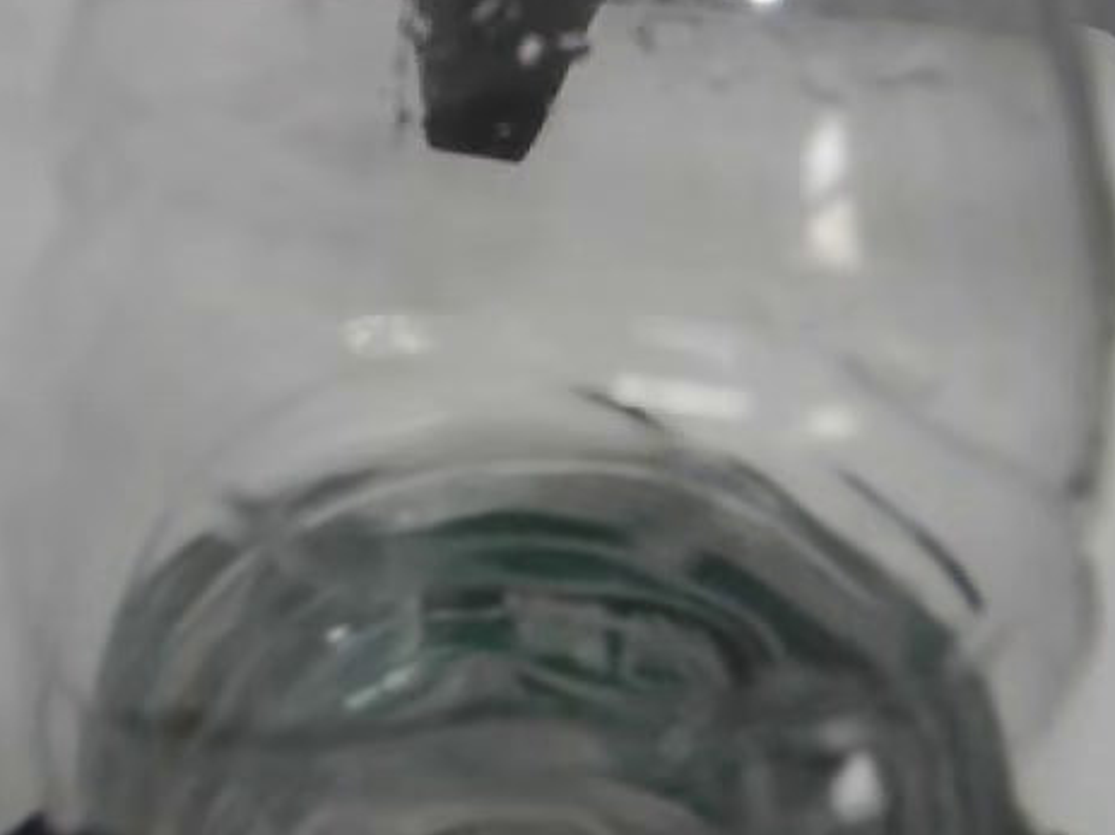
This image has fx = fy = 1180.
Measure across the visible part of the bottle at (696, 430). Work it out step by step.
Actual size ≈ 24.3 cm
Endpoints: (37, 430), (1104, 430)
Apparent size = 1104 − 37 = 1067 px
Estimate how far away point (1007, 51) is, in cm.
54.9
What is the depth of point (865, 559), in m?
0.24
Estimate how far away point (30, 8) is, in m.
0.57
